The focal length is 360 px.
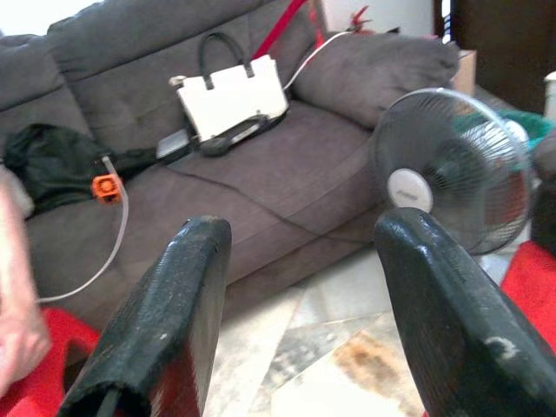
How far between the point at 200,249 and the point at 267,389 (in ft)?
2.932

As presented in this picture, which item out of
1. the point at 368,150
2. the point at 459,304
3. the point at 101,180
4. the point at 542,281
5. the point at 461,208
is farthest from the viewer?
the point at 101,180

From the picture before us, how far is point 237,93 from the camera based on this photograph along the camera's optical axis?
1.004 metres

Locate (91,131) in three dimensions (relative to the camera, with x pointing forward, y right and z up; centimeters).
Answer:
(107.8, -58.0, 23.4)

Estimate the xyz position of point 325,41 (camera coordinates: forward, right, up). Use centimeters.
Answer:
(113.6, 14.9, 54.0)

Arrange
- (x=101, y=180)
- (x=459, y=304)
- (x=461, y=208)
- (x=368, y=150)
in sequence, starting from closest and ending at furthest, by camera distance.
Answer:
(x=459, y=304) < (x=461, y=208) < (x=368, y=150) < (x=101, y=180)

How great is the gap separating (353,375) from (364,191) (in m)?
0.439

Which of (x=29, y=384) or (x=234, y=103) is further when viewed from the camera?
(x=234, y=103)

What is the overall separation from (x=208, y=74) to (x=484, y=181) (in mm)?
769

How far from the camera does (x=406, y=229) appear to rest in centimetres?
8.5

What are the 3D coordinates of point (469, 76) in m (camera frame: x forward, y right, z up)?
(1.117, 0.610, 0.419)

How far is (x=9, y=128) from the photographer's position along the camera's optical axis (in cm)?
102.1

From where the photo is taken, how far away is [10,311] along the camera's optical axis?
517 mm

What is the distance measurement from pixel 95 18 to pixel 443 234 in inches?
49.50

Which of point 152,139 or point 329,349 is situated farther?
point 152,139

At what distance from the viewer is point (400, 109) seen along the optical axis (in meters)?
0.664

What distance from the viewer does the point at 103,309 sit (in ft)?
2.508

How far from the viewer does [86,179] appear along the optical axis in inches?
39.62

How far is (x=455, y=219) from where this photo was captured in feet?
2.084

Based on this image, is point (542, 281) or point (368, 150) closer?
point (542, 281)

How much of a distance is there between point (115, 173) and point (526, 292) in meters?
0.946

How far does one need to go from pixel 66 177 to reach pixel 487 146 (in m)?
1.033

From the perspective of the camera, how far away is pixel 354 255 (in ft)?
3.608
